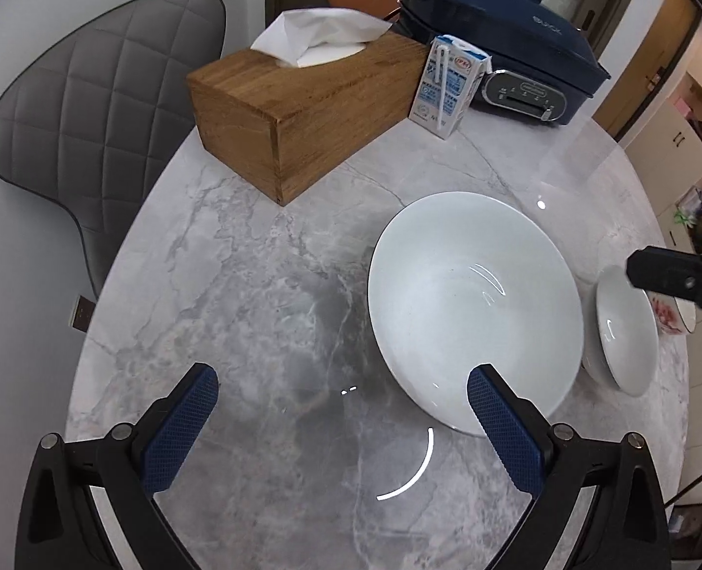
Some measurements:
Operator: How far is pixel [150, 343] located from pixel [312, 540]? Answer in meters.
Robot: 0.204 m
Operator: Measured from the camera, is pixel [577, 107] farther than pixel [421, 480]? Answer yes or no.
Robot: Yes
Operator: Which is closest to the camera between pixel [480, 230] and pixel [383, 296]?
Robot: Pixel [383, 296]
Operator: what is distance between pixel [383, 296] and pixel [421, 480]
Answer in meters.
Robot: 0.150 m
